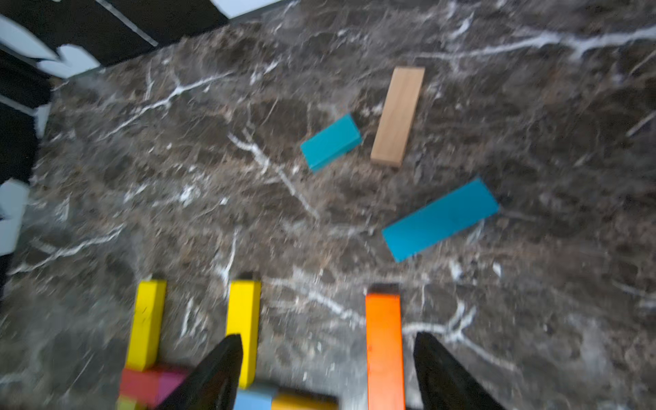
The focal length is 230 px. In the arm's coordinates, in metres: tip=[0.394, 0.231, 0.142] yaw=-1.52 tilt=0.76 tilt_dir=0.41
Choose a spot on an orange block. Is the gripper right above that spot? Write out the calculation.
Orange block: at (385, 351)
Spot straight below the gripper: (367, 304)
Offset right in the picture ≈ 0.013 m
Offset up in the picture ≈ -0.033 m
Picture right, in the arm's axes = (cos(yaw), sin(yaw)) = (cos(-1.52), sin(-1.52)) = (0.051, -0.999)
Picture up, in the arm's axes = (-sin(yaw), cos(yaw)) = (0.999, 0.051)
Move = offset right * picture right + offset up * picture up = 0.013 * (0.051, -0.999) + (-0.033) * (0.999, 0.051) = (-0.032, -0.015) m
Goal = tip + move = (0.394, 0.231) + (-0.032, -0.015) = (0.362, 0.216) m
Length of the move = sqrt((-0.032)^2 + (-0.015)^2) = 0.035 m
Lined up (within 0.02 m)? 0.035 >= 0.02, so no
